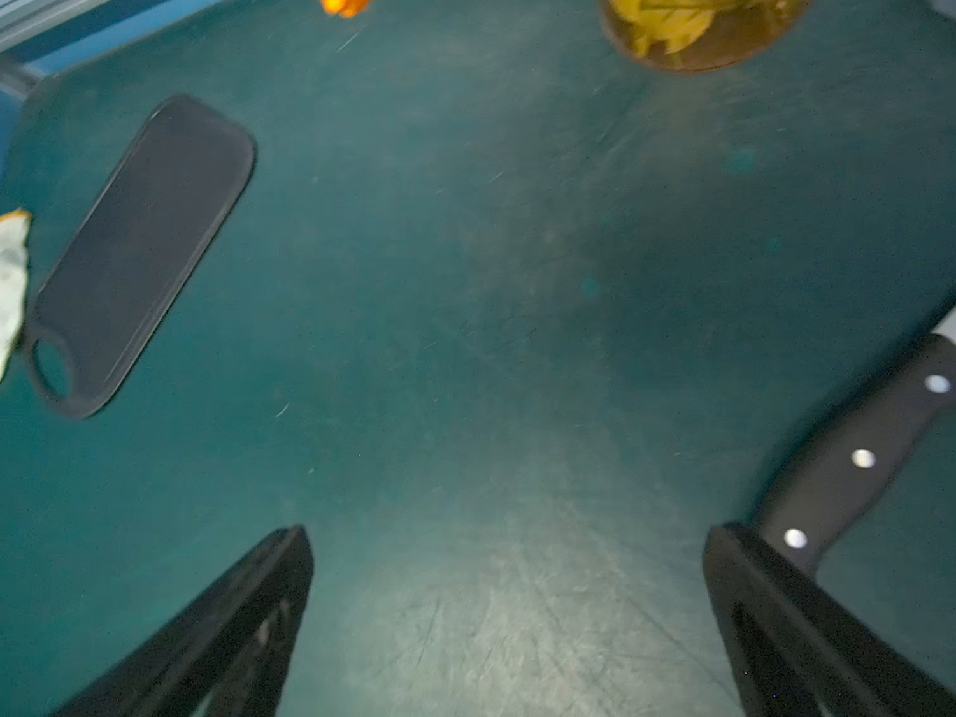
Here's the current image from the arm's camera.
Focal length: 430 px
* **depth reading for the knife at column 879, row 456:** 0.207 m
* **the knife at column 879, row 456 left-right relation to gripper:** right
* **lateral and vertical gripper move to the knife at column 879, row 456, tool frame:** right 0.180 m, down 0.057 m
